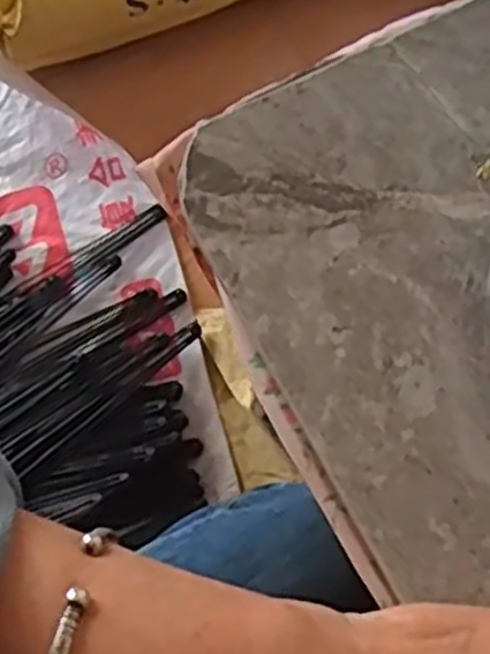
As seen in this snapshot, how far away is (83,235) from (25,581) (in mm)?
921

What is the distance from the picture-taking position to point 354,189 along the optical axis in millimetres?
309

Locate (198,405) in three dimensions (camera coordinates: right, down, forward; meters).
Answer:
(-0.057, 0.096, 1.067)

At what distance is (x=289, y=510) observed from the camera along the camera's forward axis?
0.514 metres

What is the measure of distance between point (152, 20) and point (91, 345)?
1.497 feet

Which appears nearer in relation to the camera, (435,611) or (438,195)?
(435,611)

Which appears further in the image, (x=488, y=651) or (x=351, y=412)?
(x=351, y=412)

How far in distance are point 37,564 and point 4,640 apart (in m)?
0.023

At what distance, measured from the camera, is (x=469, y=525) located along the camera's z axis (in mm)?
282

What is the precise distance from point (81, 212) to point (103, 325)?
17.0cm

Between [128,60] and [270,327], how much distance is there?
39.14 inches

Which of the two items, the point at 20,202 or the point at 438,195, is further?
the point at 20,202

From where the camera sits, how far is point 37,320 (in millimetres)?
1081

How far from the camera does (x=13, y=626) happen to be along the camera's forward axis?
24.0 centimetres

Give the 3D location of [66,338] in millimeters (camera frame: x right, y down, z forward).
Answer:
(-224, 13, 1074)

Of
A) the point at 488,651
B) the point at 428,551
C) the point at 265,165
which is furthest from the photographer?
the point at 265,165

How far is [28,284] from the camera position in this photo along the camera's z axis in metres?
1.107

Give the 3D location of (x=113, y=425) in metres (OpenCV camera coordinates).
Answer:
(-0.155, 0.115, 1.021)

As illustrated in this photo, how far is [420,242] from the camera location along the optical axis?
305 mm

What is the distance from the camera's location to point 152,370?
1.052m

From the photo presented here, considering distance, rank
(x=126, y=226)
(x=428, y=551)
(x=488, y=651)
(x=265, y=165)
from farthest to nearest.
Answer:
(x=126, y=226) > (x=265, y=165) > (x=428, y=551) > (x=488, y=651)

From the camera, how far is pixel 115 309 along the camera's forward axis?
1.099m

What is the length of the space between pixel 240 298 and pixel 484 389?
0.090 meters
